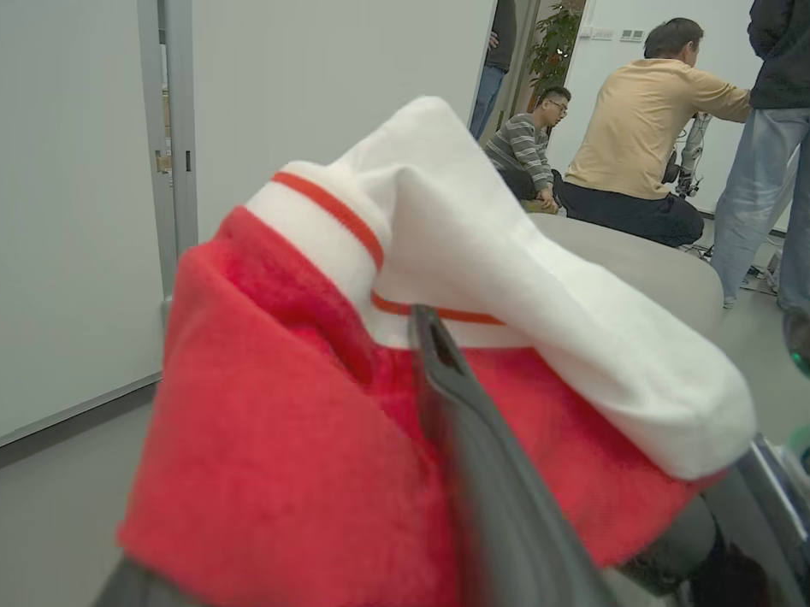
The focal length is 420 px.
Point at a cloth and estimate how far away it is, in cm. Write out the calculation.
Pixel: (656, 91)
Edge pixels: (635, 197), (688, 66)
Span in the image = √((688 - 635)² + (197 - 66)²) = 141 px
Actual span ≈ 51.0 cm
Distance = focal length × actual span / span in the image = 420 × 51.0 / 141 = 151.9 cm
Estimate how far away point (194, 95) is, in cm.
67.6
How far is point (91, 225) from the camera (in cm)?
63.6
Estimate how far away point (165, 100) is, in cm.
64.7
